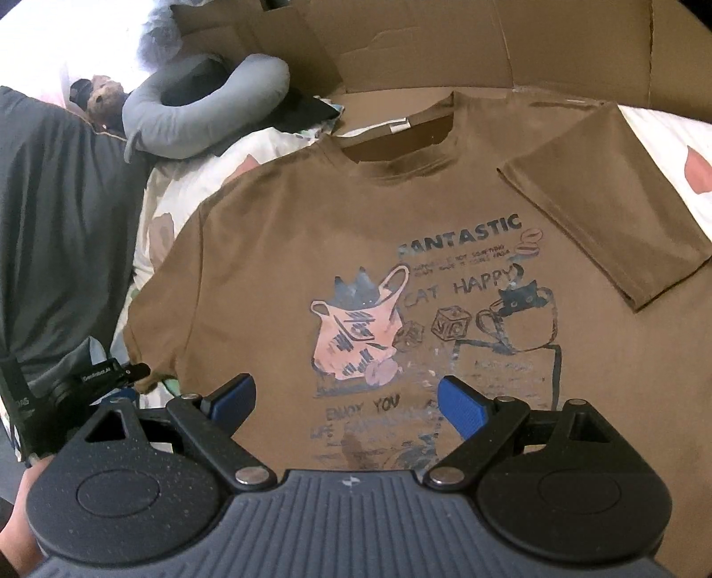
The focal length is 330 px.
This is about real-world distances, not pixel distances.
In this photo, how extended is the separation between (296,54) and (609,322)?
22.35 inches

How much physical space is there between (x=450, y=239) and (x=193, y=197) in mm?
341

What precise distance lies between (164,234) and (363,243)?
0.308 m

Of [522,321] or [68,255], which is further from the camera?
[68,255]

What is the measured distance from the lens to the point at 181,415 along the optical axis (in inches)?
2.93

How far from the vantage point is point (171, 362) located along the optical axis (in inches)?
13.43

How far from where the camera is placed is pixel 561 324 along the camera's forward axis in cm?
20.9

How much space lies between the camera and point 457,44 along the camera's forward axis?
1.064 ft

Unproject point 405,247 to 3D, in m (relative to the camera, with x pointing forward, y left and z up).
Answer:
(0.292, -0.051, 0.052)

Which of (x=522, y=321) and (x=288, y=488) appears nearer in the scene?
(x=288, y=488)

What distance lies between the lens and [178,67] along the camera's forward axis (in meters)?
0.416

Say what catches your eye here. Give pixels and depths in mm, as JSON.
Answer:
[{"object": "grey neck pillow", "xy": [200, 111], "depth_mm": 374}, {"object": "plush toy", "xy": [103, 95], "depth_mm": 378}]

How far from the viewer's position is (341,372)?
0.273 m

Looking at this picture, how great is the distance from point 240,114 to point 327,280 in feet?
0.977

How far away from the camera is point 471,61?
340 mm

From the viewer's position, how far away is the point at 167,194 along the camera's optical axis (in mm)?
444

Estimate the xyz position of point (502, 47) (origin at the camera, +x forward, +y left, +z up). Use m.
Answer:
(0.296, -0.200, 0.335)

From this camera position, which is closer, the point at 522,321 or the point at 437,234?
the point at 522,321
